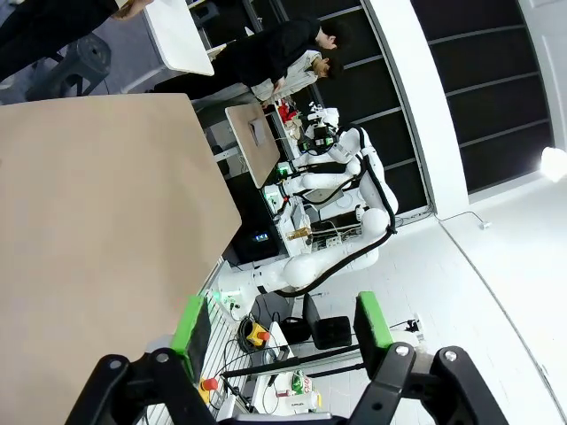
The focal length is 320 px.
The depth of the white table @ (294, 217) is 262.3 cm.
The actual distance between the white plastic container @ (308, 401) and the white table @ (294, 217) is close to 156.4 cm.
